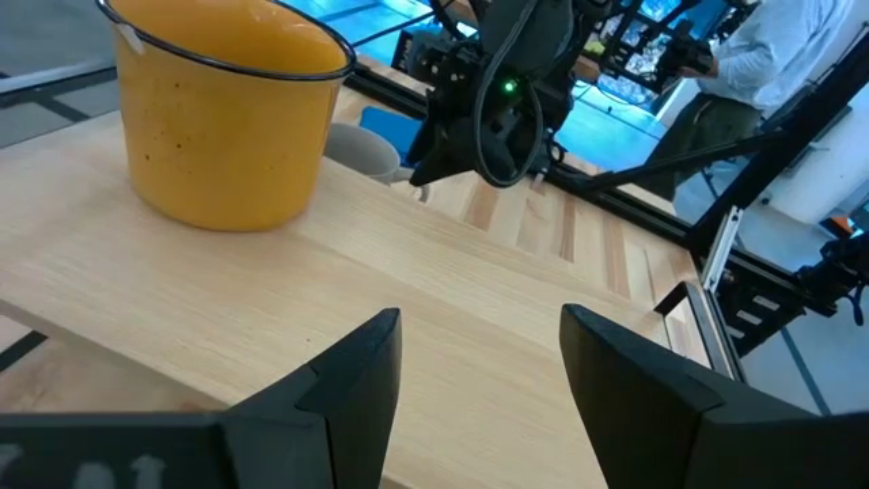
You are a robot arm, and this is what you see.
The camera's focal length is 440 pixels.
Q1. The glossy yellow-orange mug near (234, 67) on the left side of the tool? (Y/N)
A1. Y

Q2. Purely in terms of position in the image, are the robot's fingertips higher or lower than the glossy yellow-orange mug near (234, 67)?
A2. The robot's fingertips are lower in the image.

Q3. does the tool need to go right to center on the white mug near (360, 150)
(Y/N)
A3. N

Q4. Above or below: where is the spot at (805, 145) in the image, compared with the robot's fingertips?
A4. The spot at (805, 145) appears above the robot's fingertips in the image.

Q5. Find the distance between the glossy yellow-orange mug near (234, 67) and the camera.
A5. The glossy yellow-orange mug near (234, 67) sits about 0.178 metres away.

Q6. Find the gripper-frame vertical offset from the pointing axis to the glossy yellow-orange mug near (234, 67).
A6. Shift 0.064 metres up to line up.

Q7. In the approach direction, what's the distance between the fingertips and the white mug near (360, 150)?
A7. 0.423 metres.

